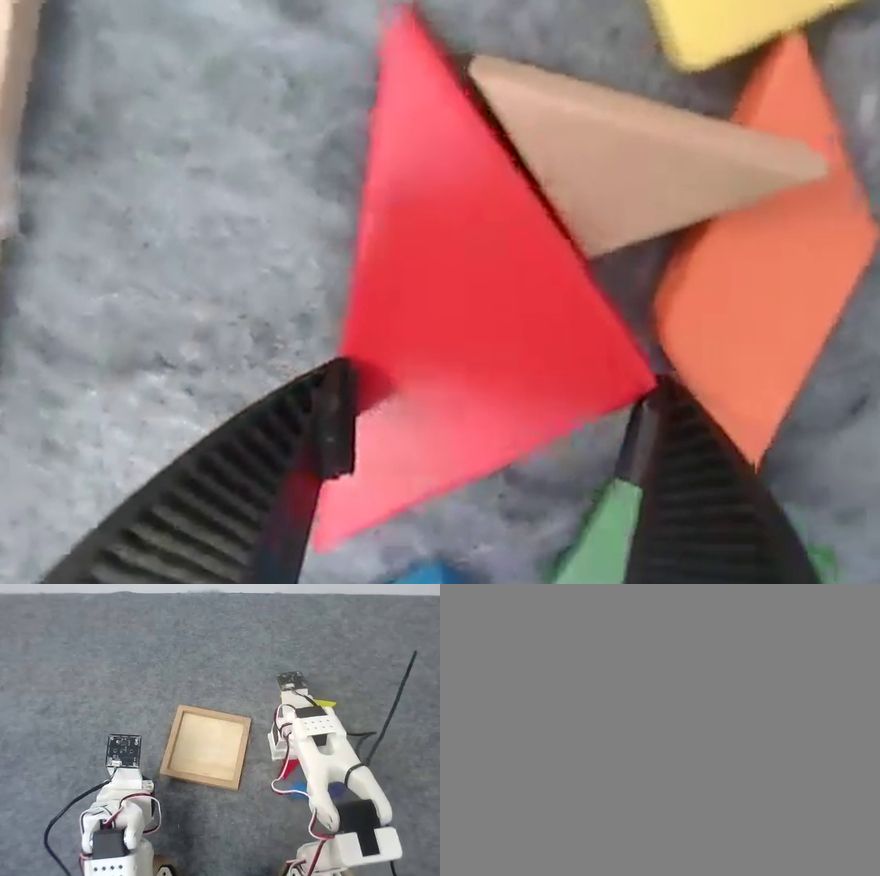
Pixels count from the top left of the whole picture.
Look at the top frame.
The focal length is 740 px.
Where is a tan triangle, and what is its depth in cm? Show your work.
Pixel: (625, 159)
Endpoints: (611, 251), (652, 100)
Size in pixels = √((652 − 611)² + (251 − 100)²) = 156 px
Physical size ≈ 2.4 cm
Distance from the camera = focal length × physical size ÷ size in pixels = 740 × 2.4 ÷ 156 = 11.4 cm
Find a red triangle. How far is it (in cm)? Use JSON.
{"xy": [469, 317], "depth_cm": 11.6}
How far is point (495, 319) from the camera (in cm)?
11.5
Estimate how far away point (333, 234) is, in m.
0.12
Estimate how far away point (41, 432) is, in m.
0.14
